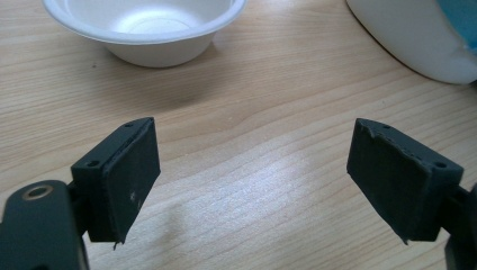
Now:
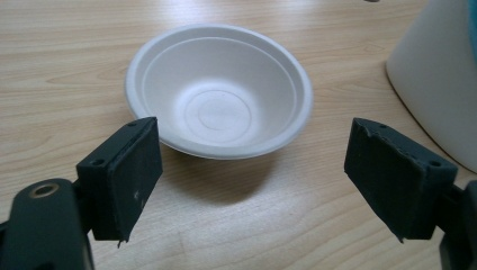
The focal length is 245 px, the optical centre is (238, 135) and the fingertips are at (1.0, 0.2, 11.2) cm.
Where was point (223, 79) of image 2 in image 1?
[166, 6]
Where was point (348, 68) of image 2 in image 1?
out of view
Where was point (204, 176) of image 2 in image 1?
[141, 88]
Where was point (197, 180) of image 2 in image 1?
[134, 92]
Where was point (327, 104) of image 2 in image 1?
[280, 27]
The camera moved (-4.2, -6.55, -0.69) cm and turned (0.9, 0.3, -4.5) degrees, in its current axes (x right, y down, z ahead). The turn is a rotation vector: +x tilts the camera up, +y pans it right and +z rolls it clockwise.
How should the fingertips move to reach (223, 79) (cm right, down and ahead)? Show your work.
Same point in image 1: (166, 6)
Lens distortion: small
With the camera's turn undone = (166, 6) rotated by (-0.9, -0.3, 4.5) degrees = (175, 5)
Parallax in y = 5 - 79 = -74 px
Pixels from centre = 5 - 135 = -130 px
Depth = (focal length * move down - pixels from centre * move ahead) / parallax = (245 * (-6.55) - (-130) * (-0.69)) / (-74) = (-1604.75 - 89.7) / (-74) = -1694.45 / (-74) = 22.9 cm
Right of the camera = (x - centre x) * depth / focal length = (223 - 238) * 22.9 / 245 = -1.4 cm
Down from the camera = (y - centre y) * depth / focal length = (79 - 135) * 22.9 / 245 = -5.2 cm
From the fingertips = (right, down, depth) - fingertips = (-1.4, -5.2, 22.9) - (1.0, 0.2, 11.2) = (-2.4, -5.4, 11.7) cm
Would the fingertips close on that exact spot? no
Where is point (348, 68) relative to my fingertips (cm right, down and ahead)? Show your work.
Same point in image 1: out of view, so can't triangulate
Depth by eye ≈ 27.9 cm
Right of the camera = (x - centre x) * depth / focal length = (348 - 238) * 27.9 / 245 = 12.5 cm
Down from the camera = (y - centre y) * depth / focal length = (68 - 135) * 27.9 / 245 = -7.6 cm
From the fingertips = (right, down, depth) - fingertips = (12.5, -7.6, 27.9) - (1.0, 0.2, 11.2) = (11.5, -7.8, 16.7) cm
Would the fingertips close on that exact spot? no
